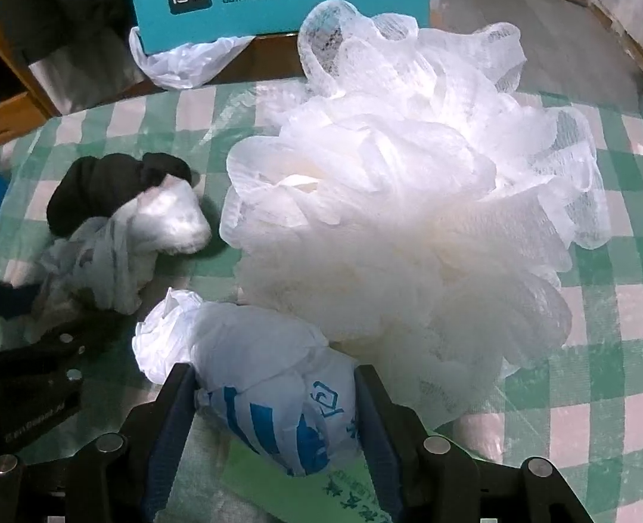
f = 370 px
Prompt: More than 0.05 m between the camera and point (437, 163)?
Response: yes

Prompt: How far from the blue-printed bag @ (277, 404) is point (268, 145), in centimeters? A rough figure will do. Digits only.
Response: 9

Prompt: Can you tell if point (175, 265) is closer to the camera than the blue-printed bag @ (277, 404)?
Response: no

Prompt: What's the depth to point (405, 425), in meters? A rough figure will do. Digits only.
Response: 0.08

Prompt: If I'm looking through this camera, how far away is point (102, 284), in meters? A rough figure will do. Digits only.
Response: 0.17

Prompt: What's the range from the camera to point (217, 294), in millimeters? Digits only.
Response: 199

